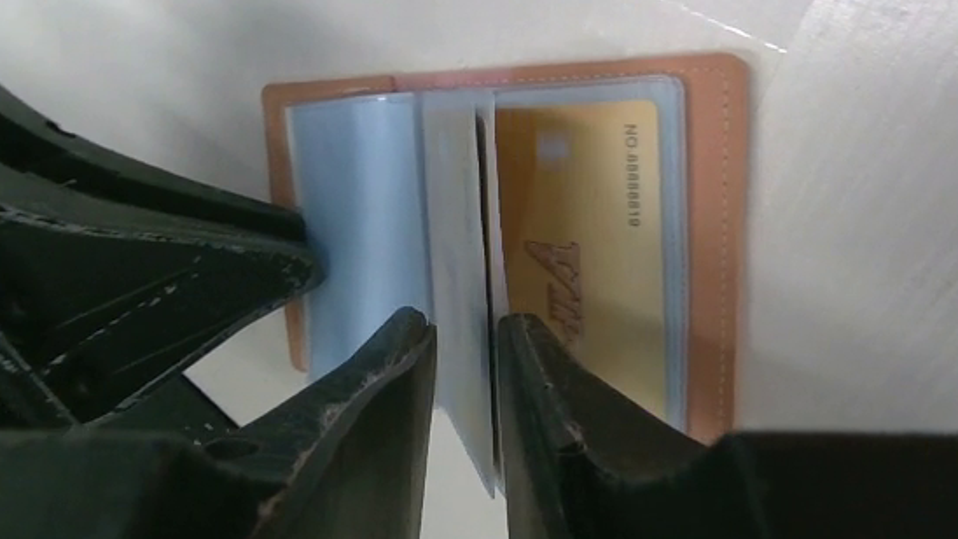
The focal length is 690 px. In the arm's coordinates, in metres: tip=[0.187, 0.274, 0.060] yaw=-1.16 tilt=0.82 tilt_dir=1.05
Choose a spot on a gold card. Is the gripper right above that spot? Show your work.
Gold card: at (595, 259)
Going straight down, the gripper lands at: (550, 275)
Gap right in the image ≈ 0.011 m
Gap up in the image ≈ 0.006 m
Image right, in the arm's axes = (cos(yaw), sin(yaw)) = (cos(-1.16), sin(-1.16)) = (0.399, -0.917)
Image up, in the arm's axes = (-sin(yaw), cos(yaw)) = (0.917, 0.399)
Move = gap right × image right + gap up × image up = 0.011 × (0.399, -0.917) + 0.006 × (0.917, 0.399) = (0.010, -0.008) m
Goal = tip + move = (0.187, 0.274) + (0.010, -0.008) = (0.197, 0.266) m
Length of the move = √(0.010² + (-0.008)²) = 0.013 m
Lined up (within 0.02 m)? 0.013 < 0.02, so yes
